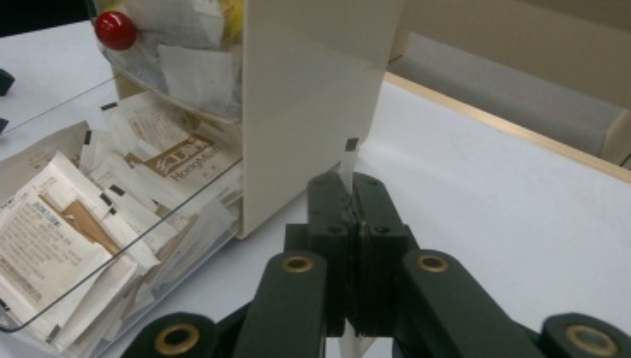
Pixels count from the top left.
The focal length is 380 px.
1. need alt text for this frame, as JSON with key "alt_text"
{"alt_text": "Dark gripper jaws over a white surface, beside a cream dispenser with clear bins of paper packets"}
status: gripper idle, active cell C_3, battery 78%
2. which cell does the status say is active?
C_3
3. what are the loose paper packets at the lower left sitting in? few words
a clear plastic bin
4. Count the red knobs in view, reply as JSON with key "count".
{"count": 1}
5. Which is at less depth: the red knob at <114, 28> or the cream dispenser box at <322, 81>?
The red knob
